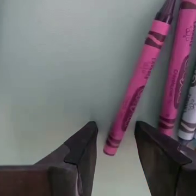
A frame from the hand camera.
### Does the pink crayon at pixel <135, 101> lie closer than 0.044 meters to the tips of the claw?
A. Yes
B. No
A

